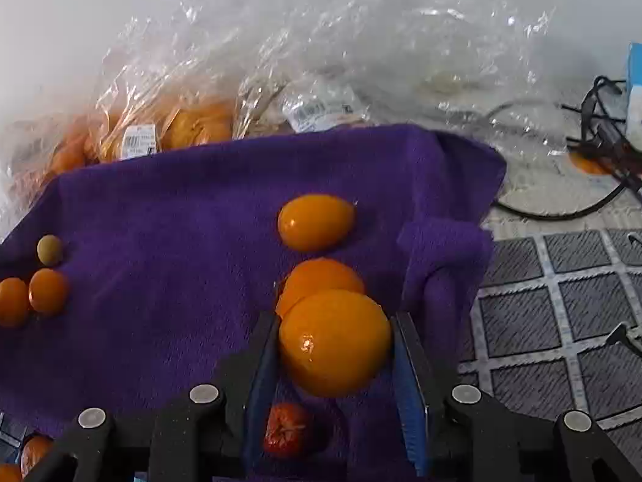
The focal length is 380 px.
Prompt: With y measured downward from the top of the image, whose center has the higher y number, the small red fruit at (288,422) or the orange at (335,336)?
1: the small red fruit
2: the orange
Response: 1

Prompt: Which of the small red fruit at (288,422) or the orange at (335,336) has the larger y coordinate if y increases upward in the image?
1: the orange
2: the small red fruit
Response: 1

